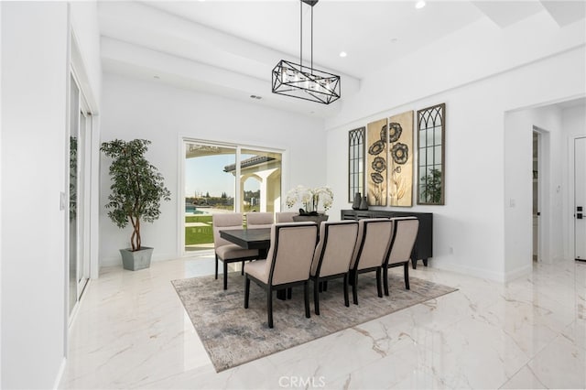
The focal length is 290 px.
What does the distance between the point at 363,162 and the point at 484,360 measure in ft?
14.1

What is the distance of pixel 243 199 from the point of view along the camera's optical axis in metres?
5.92

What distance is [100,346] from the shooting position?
2.11 meters

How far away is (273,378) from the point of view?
1760mm

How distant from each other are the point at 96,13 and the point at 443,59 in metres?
4.68

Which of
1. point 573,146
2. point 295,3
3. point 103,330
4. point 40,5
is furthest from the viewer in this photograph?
point 573,146

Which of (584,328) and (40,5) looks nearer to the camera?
(40,5)

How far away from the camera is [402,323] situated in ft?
8.25

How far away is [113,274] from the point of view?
4.05 m

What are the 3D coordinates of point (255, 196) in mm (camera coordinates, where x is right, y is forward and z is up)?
(-808, 6098, -29)

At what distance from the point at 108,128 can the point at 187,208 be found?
1788mm

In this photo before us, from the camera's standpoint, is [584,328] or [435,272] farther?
[435,272]

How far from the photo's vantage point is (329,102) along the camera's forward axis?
11.5 ft

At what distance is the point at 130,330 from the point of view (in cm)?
236

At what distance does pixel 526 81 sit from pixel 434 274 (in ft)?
9.10

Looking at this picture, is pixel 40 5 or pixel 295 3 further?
pixel 295 3

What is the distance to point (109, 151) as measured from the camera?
13.4 feet

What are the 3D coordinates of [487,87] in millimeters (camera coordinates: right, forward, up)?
(2681, 3953, 1482)

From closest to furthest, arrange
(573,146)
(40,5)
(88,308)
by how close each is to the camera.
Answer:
(40,5) → (88,308) → (573,146)

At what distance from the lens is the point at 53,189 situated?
1581mm

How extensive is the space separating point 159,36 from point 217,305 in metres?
3.51

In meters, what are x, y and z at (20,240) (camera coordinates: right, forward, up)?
(-1.09, 1.15, -0.18)

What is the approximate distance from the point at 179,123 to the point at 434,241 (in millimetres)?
4760
